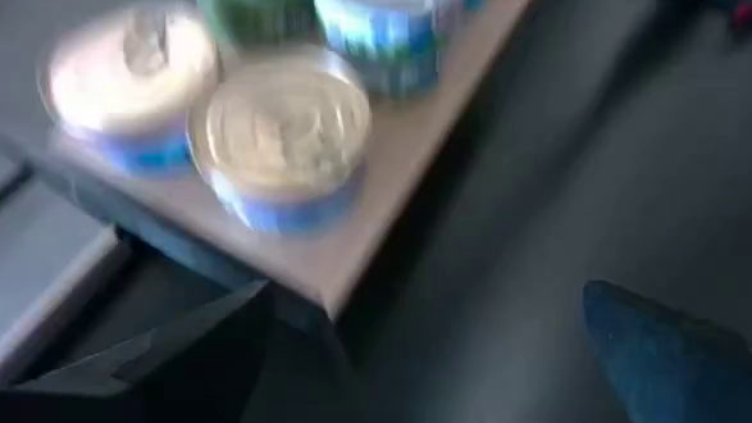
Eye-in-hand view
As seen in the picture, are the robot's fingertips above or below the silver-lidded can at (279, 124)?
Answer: below
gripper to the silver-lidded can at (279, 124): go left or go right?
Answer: left
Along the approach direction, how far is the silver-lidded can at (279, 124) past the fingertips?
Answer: 11.9 cm
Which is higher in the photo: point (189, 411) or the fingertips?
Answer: the fingertips
